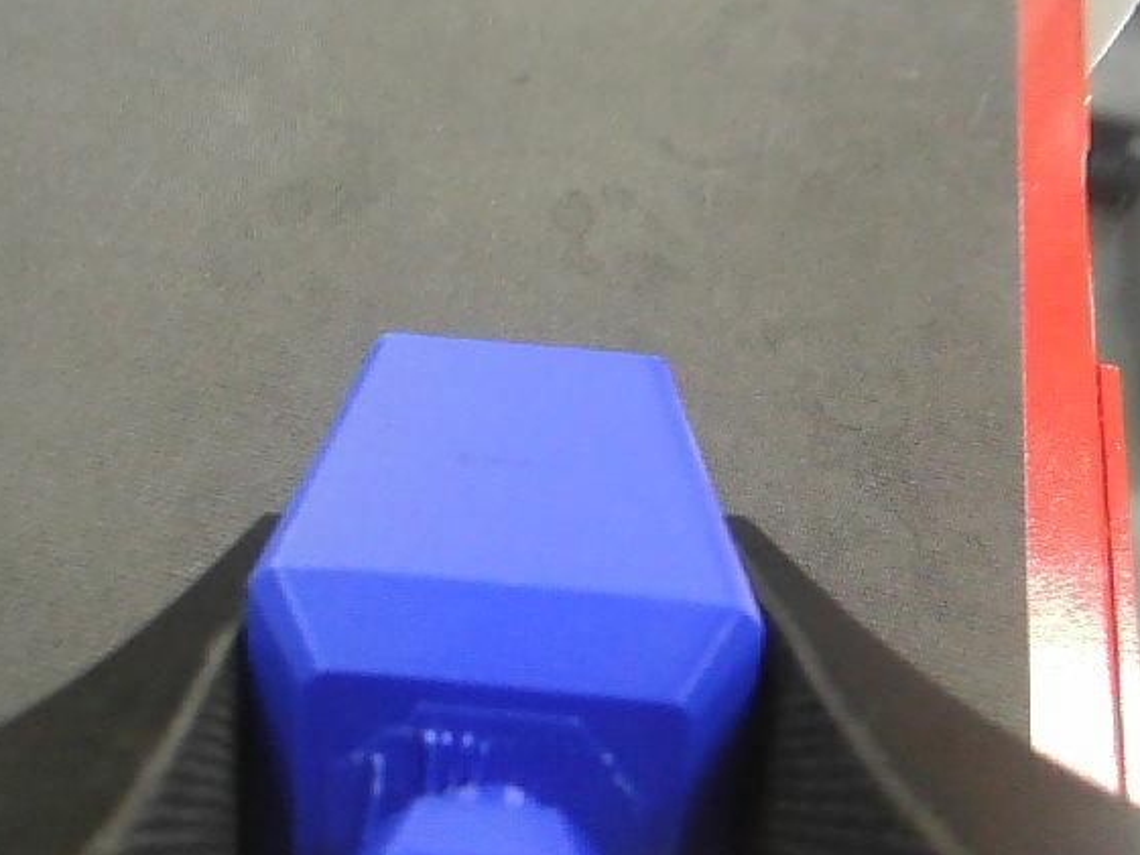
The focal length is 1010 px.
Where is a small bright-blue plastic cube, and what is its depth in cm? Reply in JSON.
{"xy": [504, 634], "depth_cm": 8.6}
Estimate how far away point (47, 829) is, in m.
0.063
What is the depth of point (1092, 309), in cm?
42.2
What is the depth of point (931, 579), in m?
0.357
